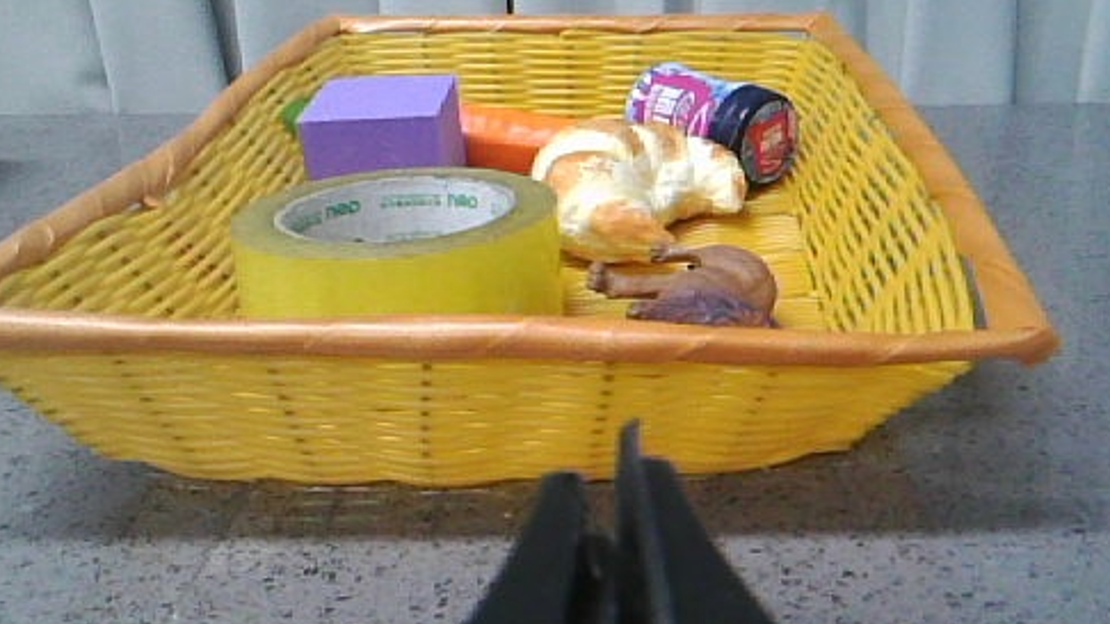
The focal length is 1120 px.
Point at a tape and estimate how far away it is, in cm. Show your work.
Location: (451, 238)
Edges: (234, 245), (558, 238)
Size in pixels = √((558 - 234)² + (245 - 238)²) = 324 px
Real size ≈ 10.3 cm
Depth = focal length × real size / size in pixels = 1120 × 10.3 / 324 = 35.6 cm
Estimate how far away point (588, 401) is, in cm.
29.1
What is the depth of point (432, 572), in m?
0.289
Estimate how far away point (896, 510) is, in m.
0.307
